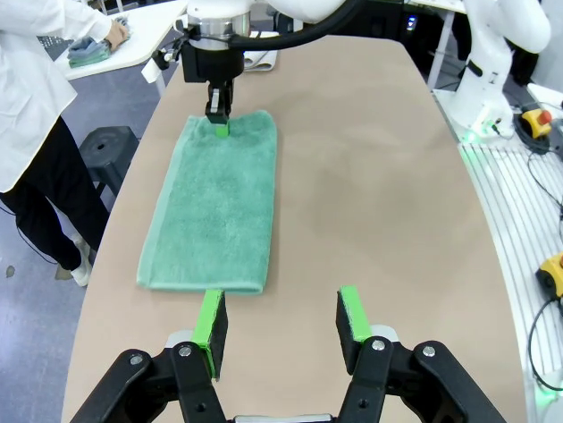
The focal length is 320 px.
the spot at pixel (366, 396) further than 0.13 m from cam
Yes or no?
no
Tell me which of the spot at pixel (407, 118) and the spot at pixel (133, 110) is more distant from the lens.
spot at pixel (133, 110)
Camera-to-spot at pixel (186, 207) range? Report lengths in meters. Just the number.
0.469
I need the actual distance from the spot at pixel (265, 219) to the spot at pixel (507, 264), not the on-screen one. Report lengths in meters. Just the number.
0.507
